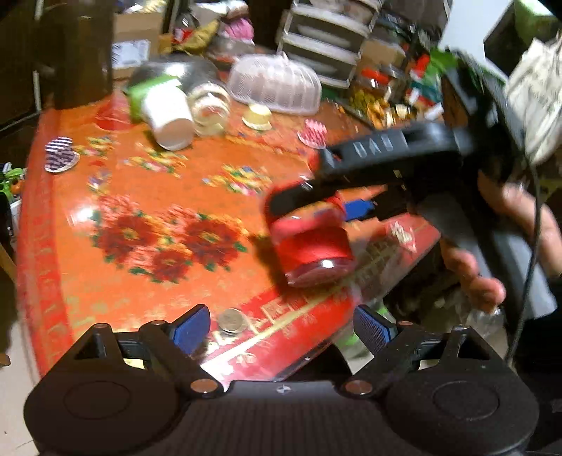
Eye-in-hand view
(1) Estimate the real-world distance between the table at x=148, y=196 and the point at x=169, y=116. Answer in metres.
Solution: 0.110 metres
(2) Which is further into the scene, the point at x=169, y=116 or pixel x=260, y=150?
Solution: Pixel x=260, y=150, it's more distant.
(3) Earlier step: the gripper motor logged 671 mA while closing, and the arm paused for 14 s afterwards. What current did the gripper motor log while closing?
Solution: The gripper motor logged 671 mA while closing.
(4) which one closer to camera, the point at x=311, y=242 or the table at x=148, y=196?
Solution: That would be the point at x=311, y=242.
(5) Tell me the distance from the viewpoint to pixel x=74, y=158. Answer in metres.
Solution: That's 0.245 metres.
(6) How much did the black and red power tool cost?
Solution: The photo doesn't show what the power tool cost, so I can't tell.
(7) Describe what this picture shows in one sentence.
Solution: A black gripper is in front of a table with a shiny orange floral covering, while a person's hand holds a black and red power tool over it and various containers and items sit at the back.
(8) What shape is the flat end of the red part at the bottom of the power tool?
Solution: Roughly round
